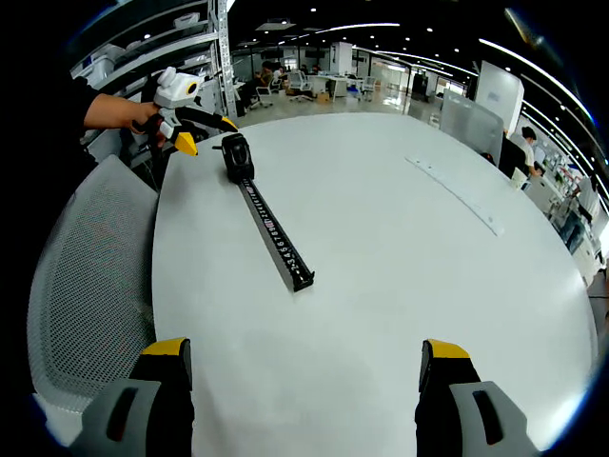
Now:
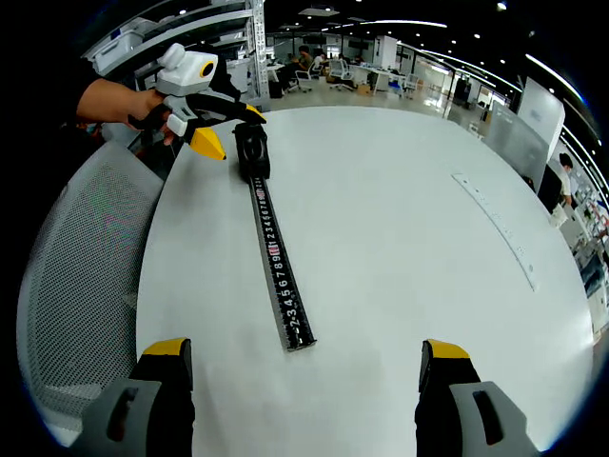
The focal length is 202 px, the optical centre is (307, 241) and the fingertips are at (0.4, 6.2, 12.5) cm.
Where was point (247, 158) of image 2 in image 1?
[236, 163]
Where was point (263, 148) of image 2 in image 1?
[247, 153]
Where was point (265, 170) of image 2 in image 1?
[251, 172]
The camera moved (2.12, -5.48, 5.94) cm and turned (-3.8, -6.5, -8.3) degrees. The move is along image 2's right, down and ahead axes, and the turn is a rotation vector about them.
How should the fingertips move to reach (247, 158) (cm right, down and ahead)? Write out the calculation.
Match in image 1: (236, 163)
Lens distortion: too large to triangulate
Depth ≈ 27.8 cm
Right of the camera ≈ -9.0 cm
Down from the camera ≈ -12.7 cm
Offset = (right, down, depth) - fingertips = (-9.0, -12.7, 27.8) - (0.4, 6.2, 12.5) = (-9.4, -18.9, 15.3) cm
Between the fingers? no
